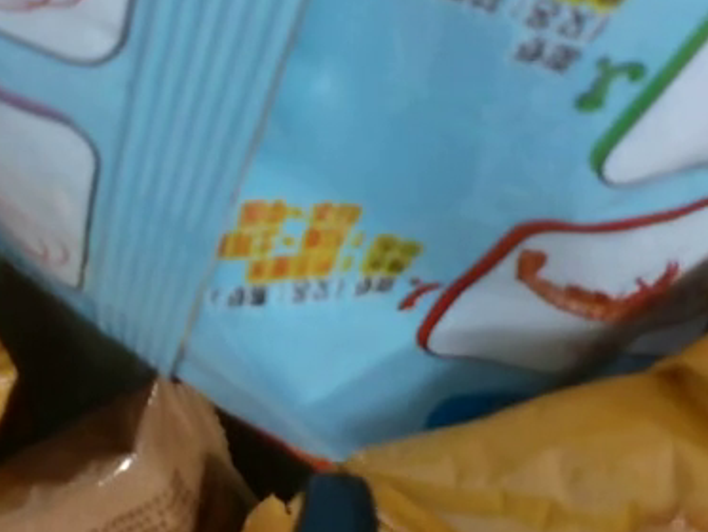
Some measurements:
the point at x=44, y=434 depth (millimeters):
185
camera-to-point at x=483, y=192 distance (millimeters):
96
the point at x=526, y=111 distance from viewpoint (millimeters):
88
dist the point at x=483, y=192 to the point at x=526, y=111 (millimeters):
10
